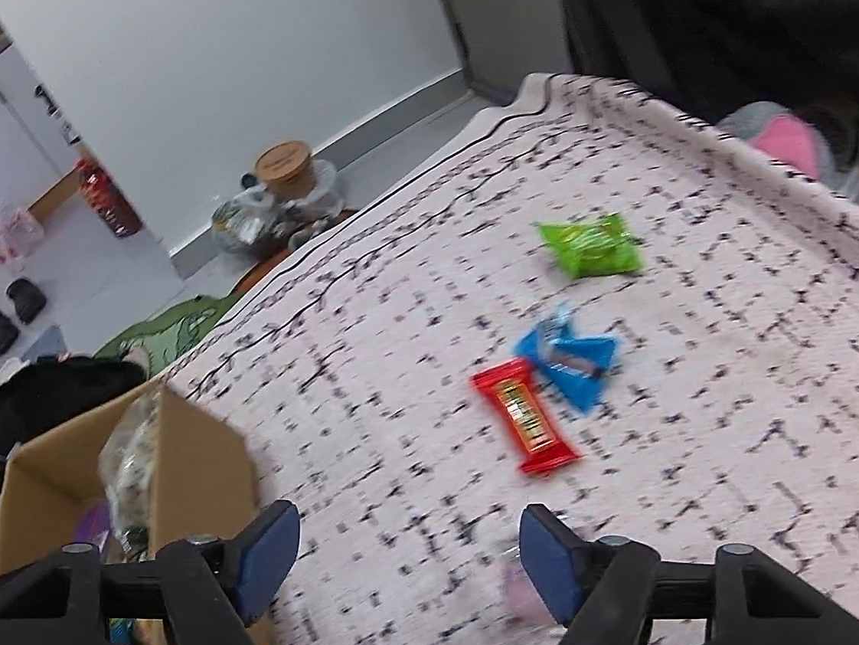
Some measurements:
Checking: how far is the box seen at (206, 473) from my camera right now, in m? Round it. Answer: Its depth is about 0.29 m.
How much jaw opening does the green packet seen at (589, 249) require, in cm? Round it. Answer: The green packet seen at (589, 249): about 3 cm.
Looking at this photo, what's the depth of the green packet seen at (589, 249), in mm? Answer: Depth: 322 mm.
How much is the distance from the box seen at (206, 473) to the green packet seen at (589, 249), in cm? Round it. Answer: I'd say 25 cm.
